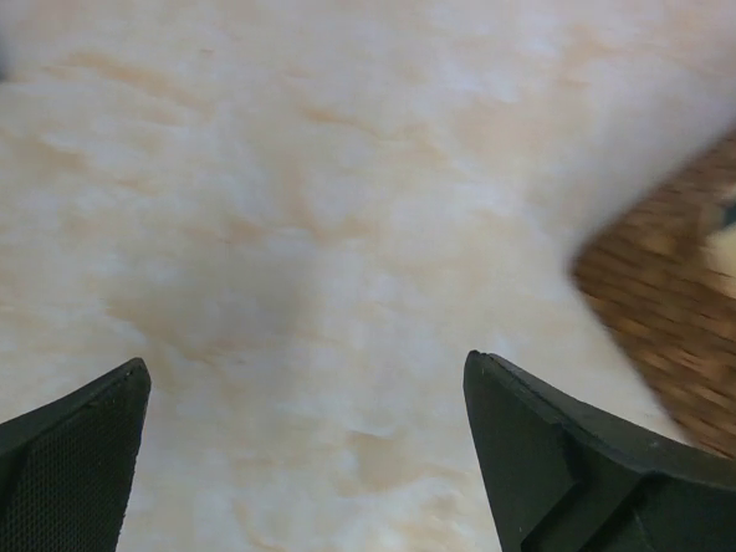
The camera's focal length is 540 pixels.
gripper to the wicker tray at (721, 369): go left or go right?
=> right
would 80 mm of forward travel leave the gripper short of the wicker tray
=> No.
